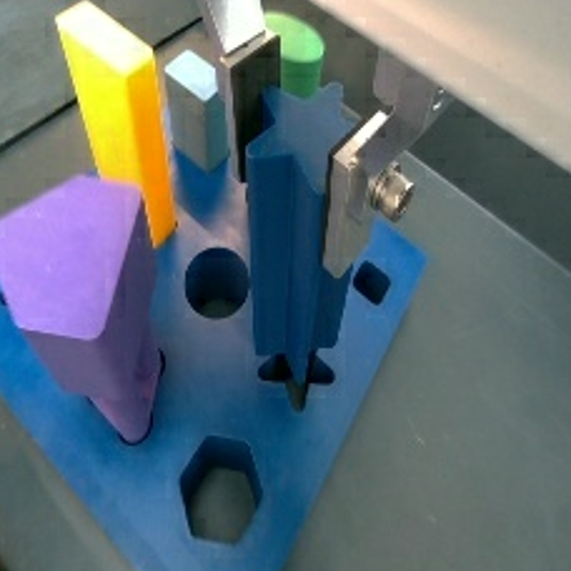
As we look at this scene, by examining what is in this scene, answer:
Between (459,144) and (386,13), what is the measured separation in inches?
13.51

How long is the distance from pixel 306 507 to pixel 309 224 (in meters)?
0.129

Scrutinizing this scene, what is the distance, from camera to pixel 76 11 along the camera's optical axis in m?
0.198

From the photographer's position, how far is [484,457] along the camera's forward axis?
0.279 metres

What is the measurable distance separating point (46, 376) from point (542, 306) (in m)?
0.381

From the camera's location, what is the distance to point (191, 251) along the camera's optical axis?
0.871ft

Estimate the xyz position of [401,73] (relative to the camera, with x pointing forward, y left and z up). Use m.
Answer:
(0.101, -0.030, 0.041)

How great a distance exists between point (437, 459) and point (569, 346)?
0.494 ft

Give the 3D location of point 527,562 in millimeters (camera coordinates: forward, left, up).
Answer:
(253, -155, -133)

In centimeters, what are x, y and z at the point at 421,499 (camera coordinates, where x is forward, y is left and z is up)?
(26.2, -9.1, -10.7)

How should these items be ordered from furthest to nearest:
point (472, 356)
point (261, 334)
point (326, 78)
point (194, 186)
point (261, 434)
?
point (326, 78) → point (472, 356) → point (194, 186) → point (261, 434) → point (261, 334)

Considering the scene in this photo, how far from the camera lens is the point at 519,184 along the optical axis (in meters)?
0.359

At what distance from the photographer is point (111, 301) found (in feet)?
0.431

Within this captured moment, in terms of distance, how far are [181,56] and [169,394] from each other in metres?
0.177

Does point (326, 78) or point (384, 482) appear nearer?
point (384, 482)

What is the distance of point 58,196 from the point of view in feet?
0.481

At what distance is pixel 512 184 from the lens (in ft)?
1.188

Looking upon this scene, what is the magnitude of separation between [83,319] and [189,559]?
11.2 cm

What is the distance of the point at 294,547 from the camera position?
0.794ft

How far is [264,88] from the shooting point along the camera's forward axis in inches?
5.63

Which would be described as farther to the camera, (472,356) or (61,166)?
(61,166)

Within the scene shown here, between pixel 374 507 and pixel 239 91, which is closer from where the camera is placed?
pixel 239 91

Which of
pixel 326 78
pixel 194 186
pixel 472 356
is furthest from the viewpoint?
pixel 326 78
